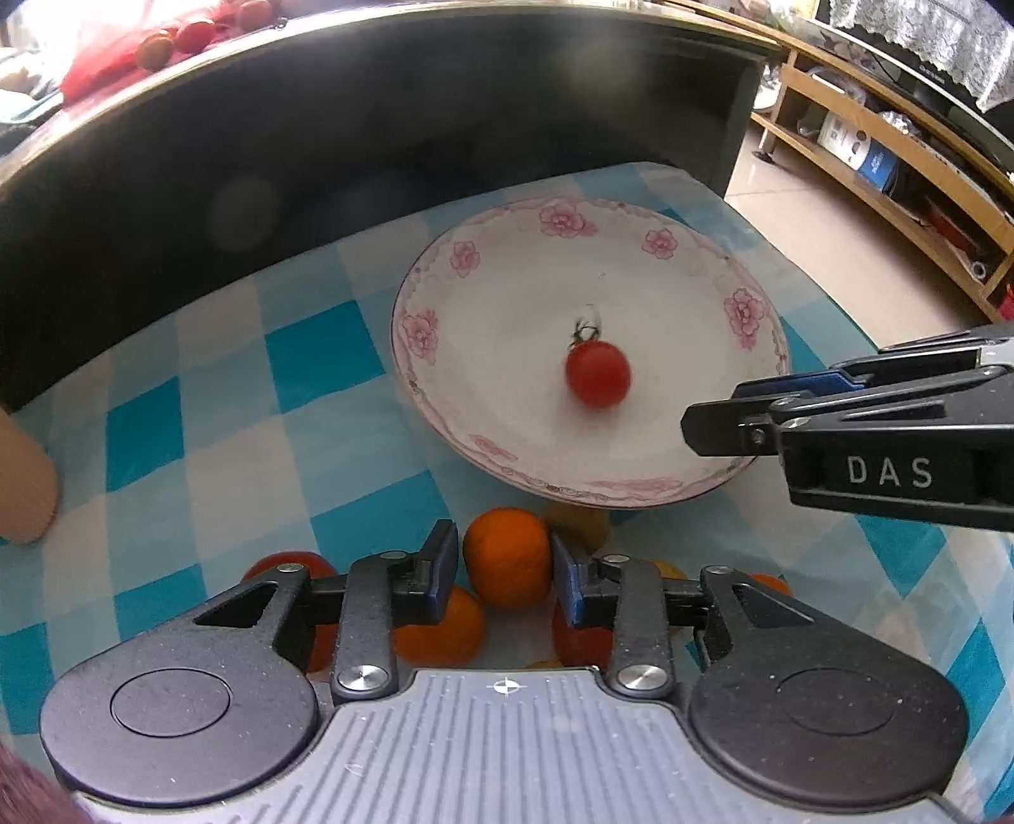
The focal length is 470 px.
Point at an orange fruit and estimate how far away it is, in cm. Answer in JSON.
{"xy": [505, 547], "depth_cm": 14.0}
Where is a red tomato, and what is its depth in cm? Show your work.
Location: (596, 367)
Edges: (587, 341), (609, 406)
Size in the image = √((609 − 587)² + (406 − 341)²) = 69 px
True size ≈ 3.0 cm
Distance from the camera = focal length × true size / size in the image = 470 × 3.0 / 69 = 20.4 cm
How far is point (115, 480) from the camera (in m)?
0.186
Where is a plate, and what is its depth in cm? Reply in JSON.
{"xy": [491, 304], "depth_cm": 23.5}
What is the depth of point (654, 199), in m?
0.305
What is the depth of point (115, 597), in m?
0.155
